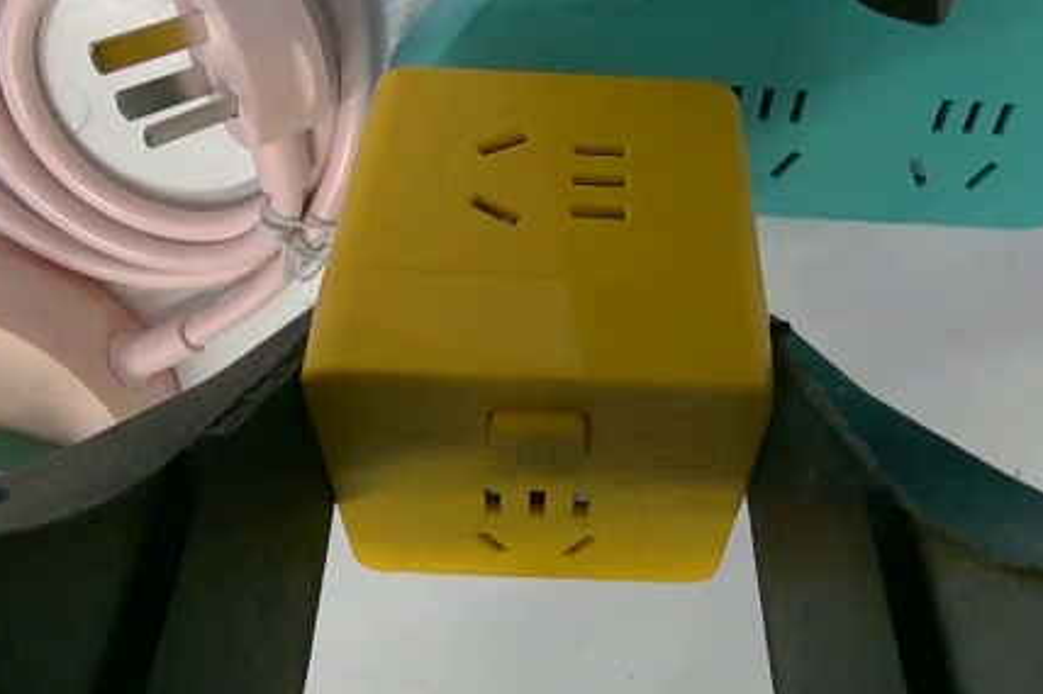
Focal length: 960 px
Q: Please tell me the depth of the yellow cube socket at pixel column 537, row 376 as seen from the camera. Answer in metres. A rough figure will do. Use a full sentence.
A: The estimated depth of the yellow cube socket at pixel column 537, row 376 from the camera is 0.12 metres.
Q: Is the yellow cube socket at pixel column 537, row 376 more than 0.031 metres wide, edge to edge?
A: Yes
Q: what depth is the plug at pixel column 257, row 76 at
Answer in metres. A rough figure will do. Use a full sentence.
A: Looking through the camera, the plug at pixel column 257, row 76 is about 0.17 metres away.
